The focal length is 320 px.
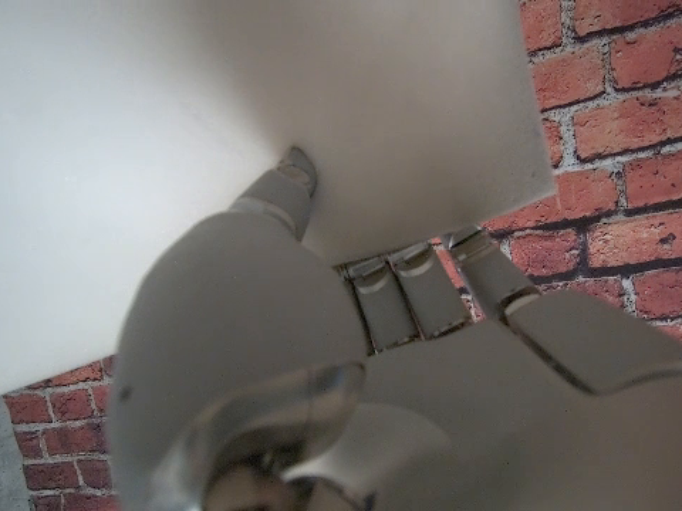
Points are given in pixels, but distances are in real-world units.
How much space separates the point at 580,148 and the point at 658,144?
0.285 feet

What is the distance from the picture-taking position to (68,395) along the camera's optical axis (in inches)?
24.97

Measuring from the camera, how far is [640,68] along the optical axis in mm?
379

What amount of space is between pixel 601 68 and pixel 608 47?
2.3cm

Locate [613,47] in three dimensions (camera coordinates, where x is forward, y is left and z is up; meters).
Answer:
(0.382, -0.337, 0.236)

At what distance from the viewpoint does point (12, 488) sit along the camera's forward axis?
2.313 feet

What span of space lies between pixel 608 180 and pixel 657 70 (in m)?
0.13

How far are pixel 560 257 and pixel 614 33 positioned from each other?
260mm

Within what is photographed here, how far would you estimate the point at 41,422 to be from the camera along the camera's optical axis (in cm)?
65.9

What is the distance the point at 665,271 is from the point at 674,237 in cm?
4.1

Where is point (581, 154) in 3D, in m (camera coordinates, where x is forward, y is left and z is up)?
(0.401, -0.314, 0.121)

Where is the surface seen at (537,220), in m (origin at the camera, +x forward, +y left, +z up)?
(0.417, -0.267, 0.043)

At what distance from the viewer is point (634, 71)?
1.248ft

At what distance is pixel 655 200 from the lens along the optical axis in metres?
0.38

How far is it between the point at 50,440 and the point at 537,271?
0.95 meters

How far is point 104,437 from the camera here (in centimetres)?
62.9

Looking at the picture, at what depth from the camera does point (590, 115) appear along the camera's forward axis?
0.39 meters

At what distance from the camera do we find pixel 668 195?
1.242ft
